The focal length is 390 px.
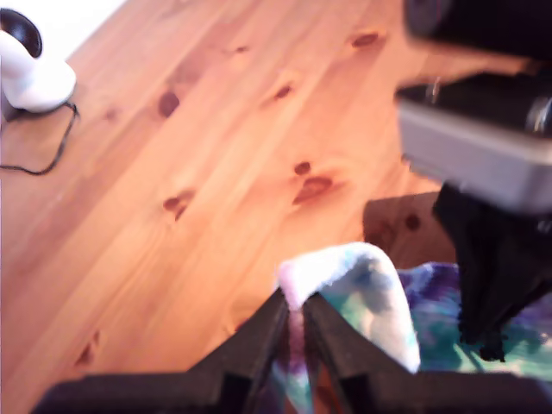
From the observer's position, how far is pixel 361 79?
40.1 cm

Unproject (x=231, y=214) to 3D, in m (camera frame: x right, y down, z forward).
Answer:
(-0.049, 0.000, 0.352)

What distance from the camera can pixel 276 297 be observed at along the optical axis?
0.119 metres

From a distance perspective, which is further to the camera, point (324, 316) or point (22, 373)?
point (22, 373)

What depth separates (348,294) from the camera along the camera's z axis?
13.2 cm

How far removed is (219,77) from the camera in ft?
1.492

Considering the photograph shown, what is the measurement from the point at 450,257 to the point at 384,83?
0.640 feet

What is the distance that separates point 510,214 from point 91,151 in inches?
16.19

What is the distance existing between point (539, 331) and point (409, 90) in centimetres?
19.2

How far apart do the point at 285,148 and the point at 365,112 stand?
84 mm

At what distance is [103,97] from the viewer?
19.00 inches

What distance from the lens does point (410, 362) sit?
0.117m

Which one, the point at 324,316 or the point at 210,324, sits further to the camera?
the point at 210,324

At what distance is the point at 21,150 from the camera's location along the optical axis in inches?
18.24

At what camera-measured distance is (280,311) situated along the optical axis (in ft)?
0.356

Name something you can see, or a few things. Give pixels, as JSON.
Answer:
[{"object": "black cable", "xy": [61, 148]}]

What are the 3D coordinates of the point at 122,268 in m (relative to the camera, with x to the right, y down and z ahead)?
(-0.145, 0.048, 0.347)

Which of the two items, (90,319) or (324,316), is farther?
(90,319)
